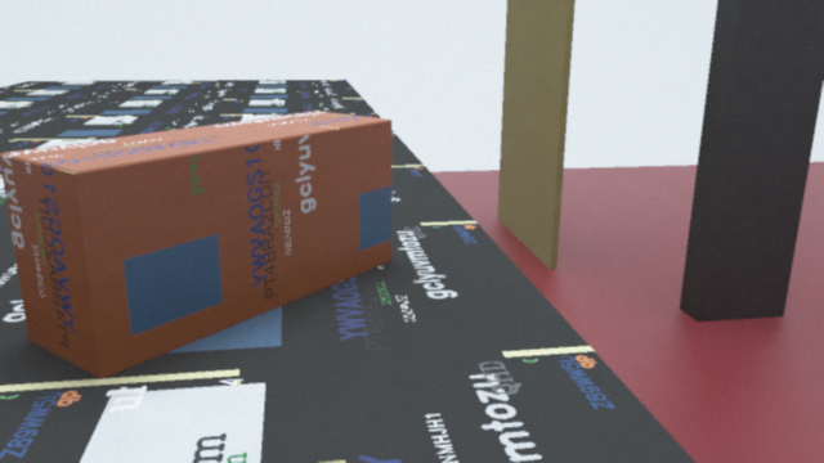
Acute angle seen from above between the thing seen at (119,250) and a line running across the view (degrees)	53
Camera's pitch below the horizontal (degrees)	17
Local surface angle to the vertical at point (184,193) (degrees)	0
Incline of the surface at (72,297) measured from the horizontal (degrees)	90
